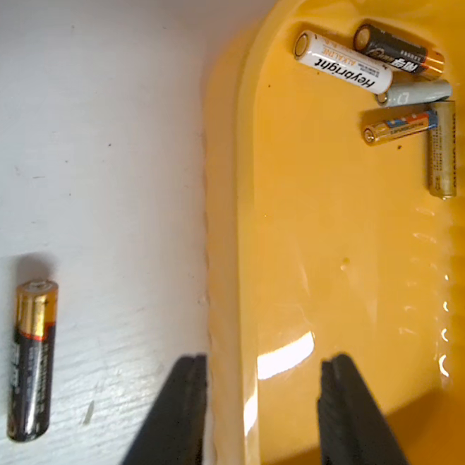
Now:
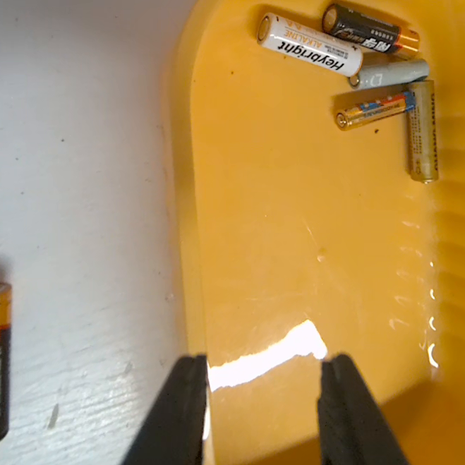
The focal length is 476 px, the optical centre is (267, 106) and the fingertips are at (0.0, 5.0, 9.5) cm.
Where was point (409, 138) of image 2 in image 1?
[430, 155]
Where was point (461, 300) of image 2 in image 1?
out of view
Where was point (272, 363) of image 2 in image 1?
[294, 367]
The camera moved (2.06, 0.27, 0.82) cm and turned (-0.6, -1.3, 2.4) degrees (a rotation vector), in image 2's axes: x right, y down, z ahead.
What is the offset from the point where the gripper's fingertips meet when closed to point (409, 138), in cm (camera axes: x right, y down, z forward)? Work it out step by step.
Match in image 1: (430, 155)
Lens distortion: small
Without the rotation = (430, 155) rotated by (0.6, 1.3, -2.4) degrees = (444, 143)
Parallax in x = 444 - 409 = 35 px
Pixels from centre = 444 - 267 = 177 px
Depth = (focal length * move right - pixels from centre * move ahead) / parallax = (476 * 2.06 - 177 * 0.82) / 35 = (980.56 - 145.14) / 35 = 835.42 / 35 = 23.9 cm
Right of the camera = (x - centre x) * depth / focal length = (409 - 267) * 23.9 / 476 = 7.1 cm
Down from the camera = (y - centre y) * depth / focal length = (138 - 106) * 23.9 / 476 = 1.6 cm
From the fingertips = (right, down, depth) - fingertips = (7.1, 1.6, 23.9) - (0.0, 5.0, 9.5) = (7.1, -3.4, 14.4) cm
Between the fingers? no
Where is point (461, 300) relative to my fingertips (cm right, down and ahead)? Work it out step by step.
Match in image 1: out of view, so can't triangulate
Depth: about 24.7 cm
Right of the camera: about 10.1 cm
Down from the camera: about 9.4 cm
From the fingertips = (right, down, depth) - fingertips = (10.1, 9.4, 24.7) - (0.0, 5.0, 9.5) = (10.1, 4.4, 15.2) cm
Between the fingers? no
